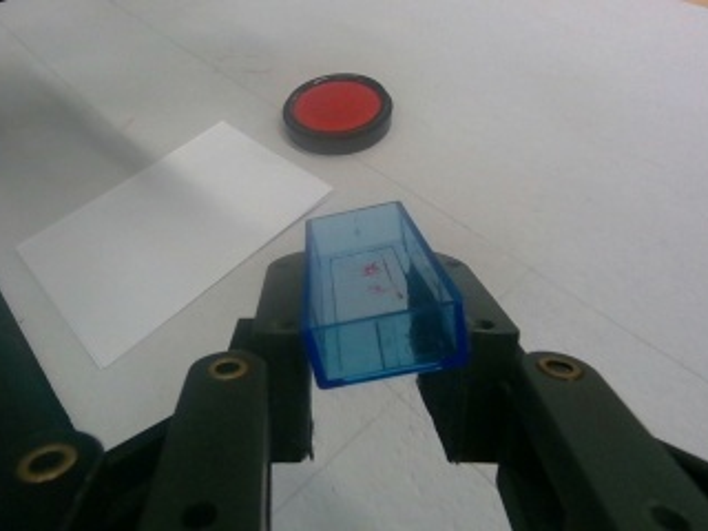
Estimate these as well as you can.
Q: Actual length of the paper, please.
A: Approx. 14.8cm.
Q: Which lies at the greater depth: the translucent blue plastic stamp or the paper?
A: The paper.
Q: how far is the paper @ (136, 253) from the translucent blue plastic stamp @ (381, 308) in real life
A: Approx. 21.3cm.
